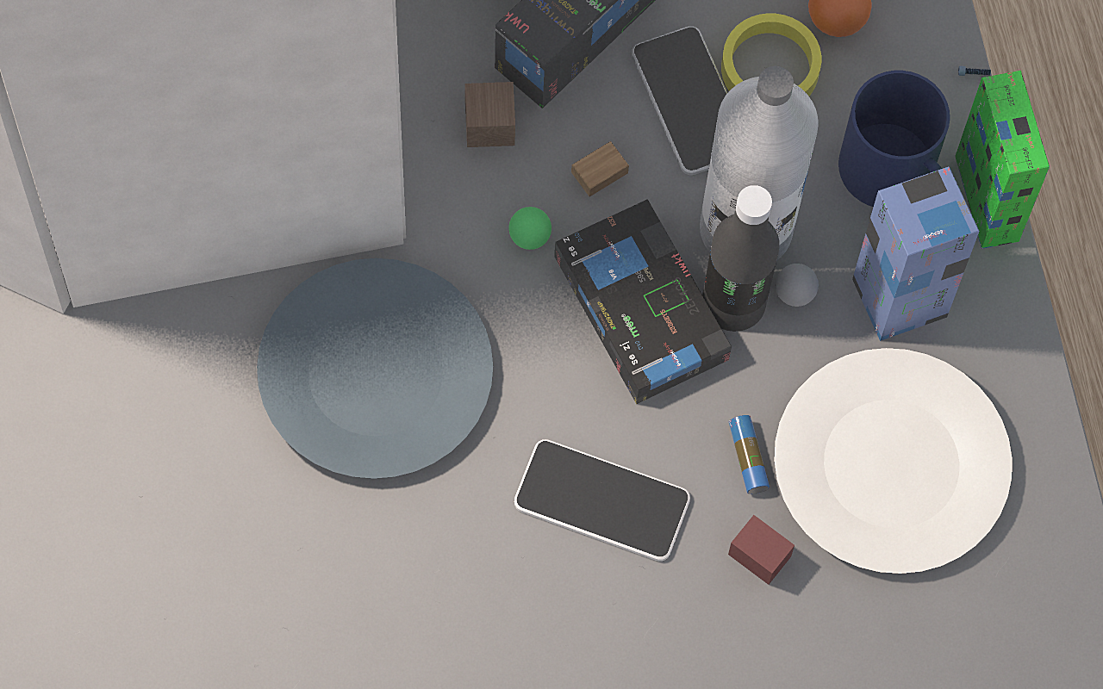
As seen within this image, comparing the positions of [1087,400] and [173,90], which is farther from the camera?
[1087,400]

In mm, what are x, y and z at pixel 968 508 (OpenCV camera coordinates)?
(378, 149, 2911)

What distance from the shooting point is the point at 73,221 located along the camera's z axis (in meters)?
2.798

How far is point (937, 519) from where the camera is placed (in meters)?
2.911

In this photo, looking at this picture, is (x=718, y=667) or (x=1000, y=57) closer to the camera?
(x=718, y=667)

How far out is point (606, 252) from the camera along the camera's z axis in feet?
9.729

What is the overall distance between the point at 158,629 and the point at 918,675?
67.9cm

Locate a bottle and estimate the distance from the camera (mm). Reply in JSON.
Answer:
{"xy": [761, 151], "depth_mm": 2775}

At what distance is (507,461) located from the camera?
292.8 cm

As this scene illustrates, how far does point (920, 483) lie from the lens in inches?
115.17

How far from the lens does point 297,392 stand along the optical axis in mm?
2938

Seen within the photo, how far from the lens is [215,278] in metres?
2.982

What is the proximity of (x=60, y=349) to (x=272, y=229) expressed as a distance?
9.16 inches

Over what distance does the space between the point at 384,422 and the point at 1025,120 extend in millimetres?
641

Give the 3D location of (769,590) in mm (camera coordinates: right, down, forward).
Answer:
(196, 221, 2889)

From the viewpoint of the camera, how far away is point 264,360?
293.8 centimetres

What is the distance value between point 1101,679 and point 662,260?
0.550 m

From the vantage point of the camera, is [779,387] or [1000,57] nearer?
[779,387]

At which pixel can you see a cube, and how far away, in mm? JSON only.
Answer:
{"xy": [489, 114], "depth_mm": 3004}
